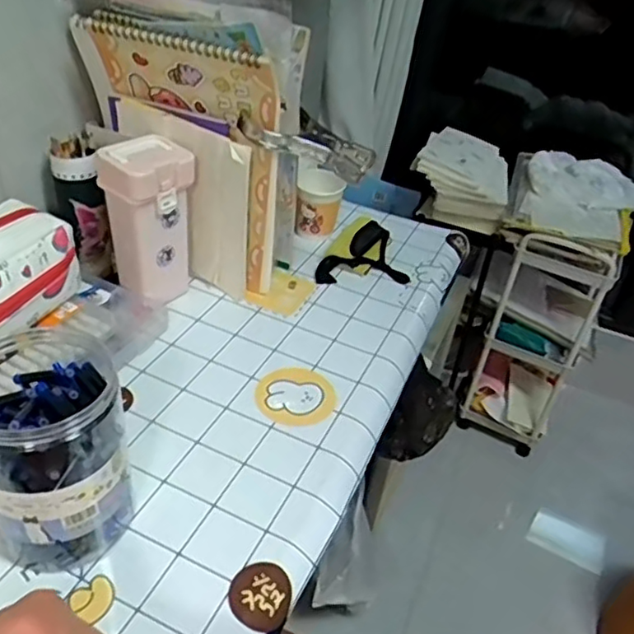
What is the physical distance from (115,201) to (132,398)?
0.199m

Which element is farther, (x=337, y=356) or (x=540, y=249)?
(x=540, y=249)

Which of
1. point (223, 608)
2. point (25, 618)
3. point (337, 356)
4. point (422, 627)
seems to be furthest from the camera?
point (422, 627)

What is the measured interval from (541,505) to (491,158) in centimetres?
90.0

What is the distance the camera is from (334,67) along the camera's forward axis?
143.4 cm

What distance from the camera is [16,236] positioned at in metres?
0.545

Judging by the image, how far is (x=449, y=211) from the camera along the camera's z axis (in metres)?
1.382

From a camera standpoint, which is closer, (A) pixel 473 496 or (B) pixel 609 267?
(B) pixel 609 267

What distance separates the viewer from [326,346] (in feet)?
2.245

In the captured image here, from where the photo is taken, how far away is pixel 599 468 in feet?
5.423

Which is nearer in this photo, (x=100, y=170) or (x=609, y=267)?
(x=100, y=170)

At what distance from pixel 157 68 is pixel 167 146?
0.075 metres

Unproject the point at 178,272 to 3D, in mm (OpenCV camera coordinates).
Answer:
(-160, -52, 705)

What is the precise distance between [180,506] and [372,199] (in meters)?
1.188

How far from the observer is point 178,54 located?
1.900 ft

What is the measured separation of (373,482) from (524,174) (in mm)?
837

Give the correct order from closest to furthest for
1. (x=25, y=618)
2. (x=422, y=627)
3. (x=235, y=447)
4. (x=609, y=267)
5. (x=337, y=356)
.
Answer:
(x=25, y=618) < (x=235, y=447) < (x=337, y=356) < (x=609, y=267) < (x=422, y=627)

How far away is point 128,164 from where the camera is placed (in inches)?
23.13

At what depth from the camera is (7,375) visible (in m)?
0.529

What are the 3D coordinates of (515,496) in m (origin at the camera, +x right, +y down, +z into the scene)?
(0.531, 0.482, 1.637)

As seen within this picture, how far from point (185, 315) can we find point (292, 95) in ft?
0.884

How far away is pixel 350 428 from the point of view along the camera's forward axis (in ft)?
1.938

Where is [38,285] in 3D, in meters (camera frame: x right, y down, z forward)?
(-0.251, -0.029, 0.550)
